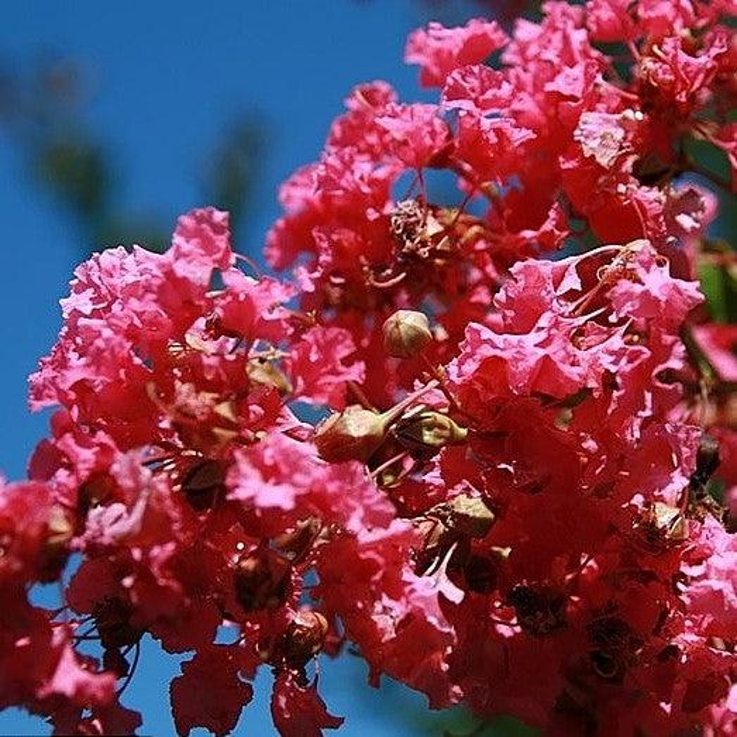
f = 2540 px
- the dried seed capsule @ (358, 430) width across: 0.3 inches
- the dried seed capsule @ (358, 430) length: 0.7 inches
